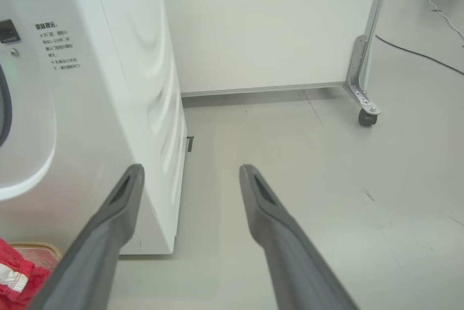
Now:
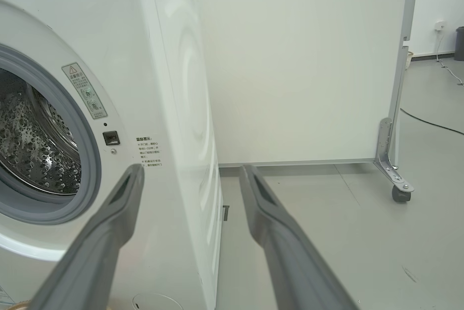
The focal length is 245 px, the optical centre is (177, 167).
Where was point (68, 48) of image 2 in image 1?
out of view
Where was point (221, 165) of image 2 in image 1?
[183, 94]
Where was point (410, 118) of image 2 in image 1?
[383, 44]
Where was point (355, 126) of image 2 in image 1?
[329, 45]
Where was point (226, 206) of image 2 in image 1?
[190, 137]
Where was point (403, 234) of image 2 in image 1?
[364, 158]
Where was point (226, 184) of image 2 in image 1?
[190, 114]
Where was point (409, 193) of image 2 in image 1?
[375, 116]
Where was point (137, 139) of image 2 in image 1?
[37, 27]
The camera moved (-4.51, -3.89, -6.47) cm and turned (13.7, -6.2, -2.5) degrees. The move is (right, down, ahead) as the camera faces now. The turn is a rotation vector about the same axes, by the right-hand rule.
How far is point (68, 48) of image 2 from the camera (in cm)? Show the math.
In image 1: out of view, so can't triangulate
Estimated depth ≈ 30.7 cm
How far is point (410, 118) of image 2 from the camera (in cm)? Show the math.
In image 1: (383, 44)
Lens distortion: too large to triangulate
Estimated depth ≈ 127.0 cm
